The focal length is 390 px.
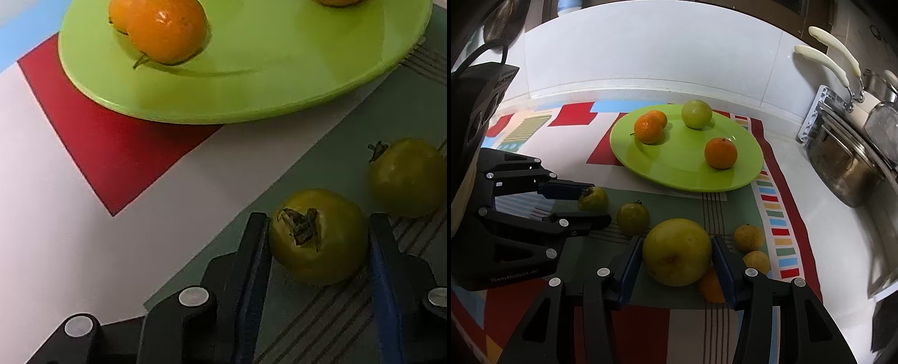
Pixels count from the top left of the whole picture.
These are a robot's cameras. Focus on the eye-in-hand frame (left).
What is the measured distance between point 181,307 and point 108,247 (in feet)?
0.252

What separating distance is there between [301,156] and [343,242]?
0.058 meters

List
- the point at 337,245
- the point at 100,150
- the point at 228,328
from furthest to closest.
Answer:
1. the point at 100,150
2. the point at 337,245
3. the point at 228,328

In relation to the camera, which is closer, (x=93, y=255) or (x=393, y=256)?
(x=393, y=256)

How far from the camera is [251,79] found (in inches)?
6.57

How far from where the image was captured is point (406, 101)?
0.159 m

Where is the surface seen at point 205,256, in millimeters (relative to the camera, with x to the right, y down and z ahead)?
(-7, 27, 140)

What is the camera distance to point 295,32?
190 mm

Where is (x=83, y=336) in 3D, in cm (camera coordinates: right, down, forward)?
(-3.1, 3.3, 7.5)

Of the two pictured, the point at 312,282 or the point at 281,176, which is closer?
the point at 312,282

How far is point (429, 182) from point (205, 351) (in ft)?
0.292

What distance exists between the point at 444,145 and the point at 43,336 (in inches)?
7.12

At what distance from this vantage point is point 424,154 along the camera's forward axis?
0.117 metres

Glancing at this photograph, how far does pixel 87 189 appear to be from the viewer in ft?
0.545

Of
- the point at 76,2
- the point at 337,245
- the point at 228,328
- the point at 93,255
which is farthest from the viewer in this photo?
the point at 76,2

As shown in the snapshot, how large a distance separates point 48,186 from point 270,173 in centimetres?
10.4

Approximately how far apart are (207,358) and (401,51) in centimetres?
14.3

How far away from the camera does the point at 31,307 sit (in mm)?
141

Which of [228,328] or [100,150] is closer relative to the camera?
[228,328]

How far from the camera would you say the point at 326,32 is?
0.608ft

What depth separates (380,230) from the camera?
10.5 cm

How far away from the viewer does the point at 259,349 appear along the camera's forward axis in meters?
0.119

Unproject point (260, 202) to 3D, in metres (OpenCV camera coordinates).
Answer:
(0.014, 0.008, 0.148)
